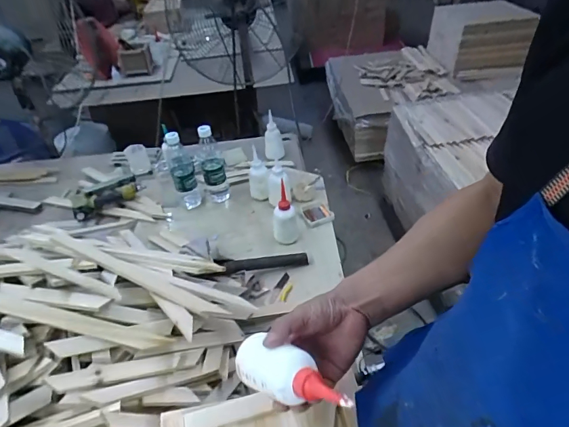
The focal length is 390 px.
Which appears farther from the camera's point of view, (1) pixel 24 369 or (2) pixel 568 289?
(1) pixel 24 369

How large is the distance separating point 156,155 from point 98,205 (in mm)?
271

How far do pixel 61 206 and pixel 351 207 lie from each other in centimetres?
128.4

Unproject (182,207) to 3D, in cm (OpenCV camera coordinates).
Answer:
(-29.1, -1.6, 112.1)

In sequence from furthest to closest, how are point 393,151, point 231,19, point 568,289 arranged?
1. point 393,151
2. point 231,19
3. point 568,289

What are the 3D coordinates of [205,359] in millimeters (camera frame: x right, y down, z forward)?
(-136, 251, 677)

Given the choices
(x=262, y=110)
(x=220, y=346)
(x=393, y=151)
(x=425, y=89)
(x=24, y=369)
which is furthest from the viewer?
(x=262, y=110)

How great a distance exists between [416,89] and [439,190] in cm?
85.1

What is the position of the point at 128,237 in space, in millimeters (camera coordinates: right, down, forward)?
(-359, 55, 903)

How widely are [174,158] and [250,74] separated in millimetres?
689

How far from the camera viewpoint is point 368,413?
44.8 cm

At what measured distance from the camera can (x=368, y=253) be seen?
6.735 feet

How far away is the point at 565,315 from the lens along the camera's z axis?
219 millimetres

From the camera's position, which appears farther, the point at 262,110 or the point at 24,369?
the point at 262,110

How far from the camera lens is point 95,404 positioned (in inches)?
22.09

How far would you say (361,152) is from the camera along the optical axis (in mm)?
2174

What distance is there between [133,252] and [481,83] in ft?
6.41

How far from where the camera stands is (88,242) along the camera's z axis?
29.91 inches

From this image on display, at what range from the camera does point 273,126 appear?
124.1 cm

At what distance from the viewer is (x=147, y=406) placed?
59.3 cm

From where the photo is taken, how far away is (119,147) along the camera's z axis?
265.2 centimetres

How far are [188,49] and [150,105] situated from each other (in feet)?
1.51

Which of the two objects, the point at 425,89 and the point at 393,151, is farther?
the point at 425,89
